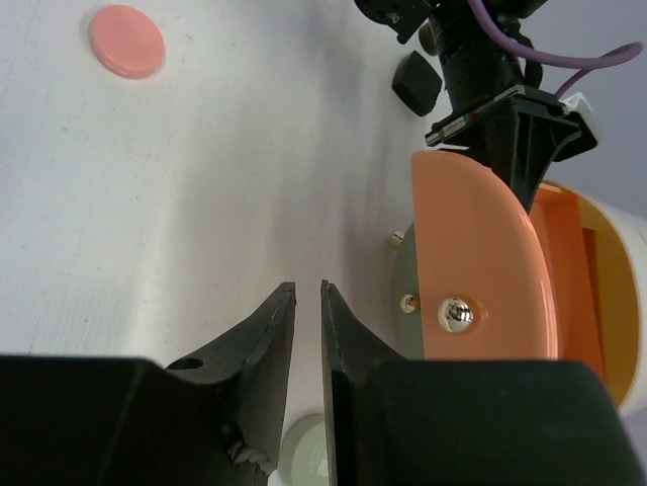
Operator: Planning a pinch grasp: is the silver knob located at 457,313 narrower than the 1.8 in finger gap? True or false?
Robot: true
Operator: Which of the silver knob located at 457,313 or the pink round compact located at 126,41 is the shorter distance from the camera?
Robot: the silver knob
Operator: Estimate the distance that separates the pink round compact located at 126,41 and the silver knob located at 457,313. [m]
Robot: 0.331 m
